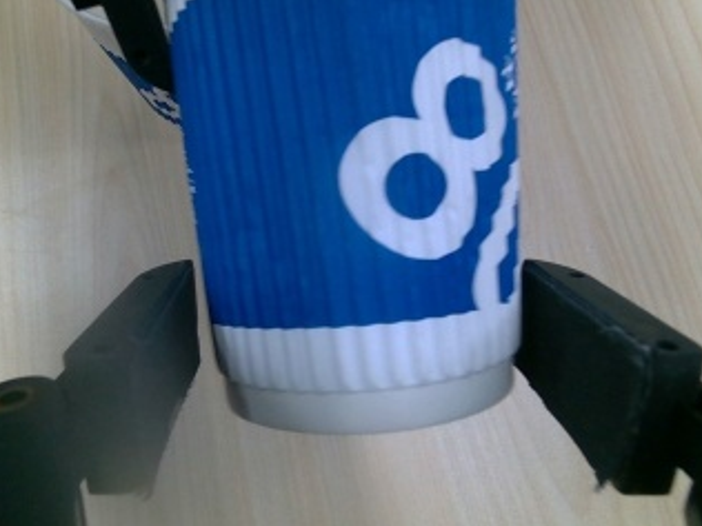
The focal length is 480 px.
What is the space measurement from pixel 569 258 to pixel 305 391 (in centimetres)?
19.2

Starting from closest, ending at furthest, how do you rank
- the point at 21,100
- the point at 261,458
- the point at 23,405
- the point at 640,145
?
the point at 23,405
the point at 261,458
the point at 21,100
the point at 640,145

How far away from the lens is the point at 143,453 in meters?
0.07

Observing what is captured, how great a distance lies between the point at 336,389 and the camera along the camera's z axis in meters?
0.07

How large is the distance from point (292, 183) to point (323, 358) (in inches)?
0.97

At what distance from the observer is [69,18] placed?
0.23 m

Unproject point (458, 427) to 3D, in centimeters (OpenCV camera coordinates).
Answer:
(4.5, 6.9, 20.7)

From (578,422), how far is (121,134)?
0.731 ft

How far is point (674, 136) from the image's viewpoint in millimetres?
247

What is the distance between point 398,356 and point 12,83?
0.838ft

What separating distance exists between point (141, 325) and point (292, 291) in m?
0.03

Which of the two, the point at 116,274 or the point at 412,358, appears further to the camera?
the point at 116,274

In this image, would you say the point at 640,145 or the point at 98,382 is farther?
the point at 640,145

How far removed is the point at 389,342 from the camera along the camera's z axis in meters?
0.07

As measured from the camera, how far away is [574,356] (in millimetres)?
81

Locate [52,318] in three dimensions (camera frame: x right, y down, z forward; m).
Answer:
(-0.131, 0.024, 0.200)

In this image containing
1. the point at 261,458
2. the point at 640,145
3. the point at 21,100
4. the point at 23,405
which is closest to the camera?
the point at 23,405

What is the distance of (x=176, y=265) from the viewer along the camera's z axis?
0.09 meters

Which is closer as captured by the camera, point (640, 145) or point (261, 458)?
point (261, 458)

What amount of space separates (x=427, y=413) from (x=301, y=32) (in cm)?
5.5

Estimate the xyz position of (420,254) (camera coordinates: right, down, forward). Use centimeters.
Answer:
(0.9, -0.1, 6.8)

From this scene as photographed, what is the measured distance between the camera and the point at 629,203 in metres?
0.24

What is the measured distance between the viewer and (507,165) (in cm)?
7.2
